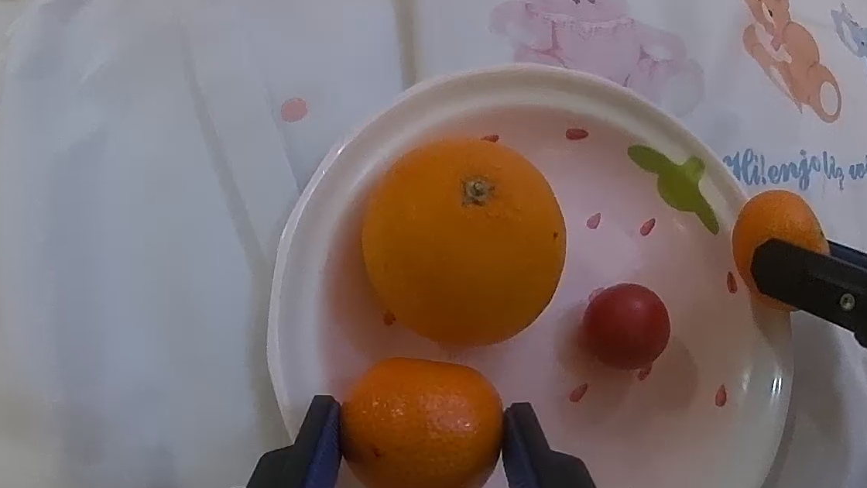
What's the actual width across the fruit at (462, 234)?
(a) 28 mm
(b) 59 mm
(b) 59 mm
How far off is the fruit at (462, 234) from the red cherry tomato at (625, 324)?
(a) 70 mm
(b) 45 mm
(a) 70 mm
